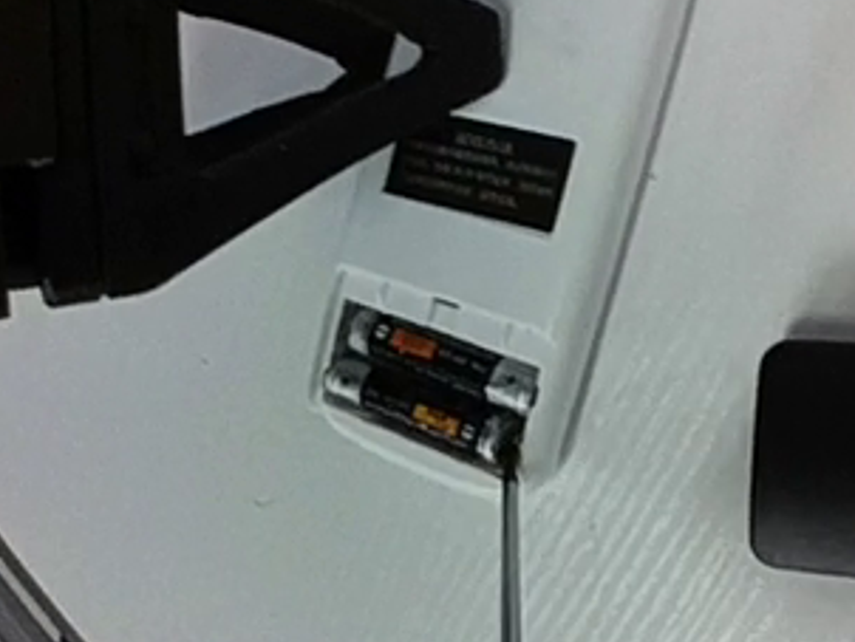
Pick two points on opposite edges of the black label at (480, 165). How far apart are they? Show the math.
Physical span ≈ 1.7 cm
Edge pixels: (469, 212), (490, 124)
Apparent span = √((490 − 469)² + (212 − 124)²) = 90 px
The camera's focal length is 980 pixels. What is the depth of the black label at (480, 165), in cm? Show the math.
Depth = focal length × physical span ÷ apparent span = 980 × 1.7 ÷ 90 = 18.5 cm
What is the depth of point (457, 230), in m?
0.178
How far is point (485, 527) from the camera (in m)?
0.195
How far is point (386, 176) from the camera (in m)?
0.184
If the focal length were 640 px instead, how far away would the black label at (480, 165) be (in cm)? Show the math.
Depth = focal length × physical span ÷ apparent span = 640 × 1.7 ÷ 90 = 12.1 cm
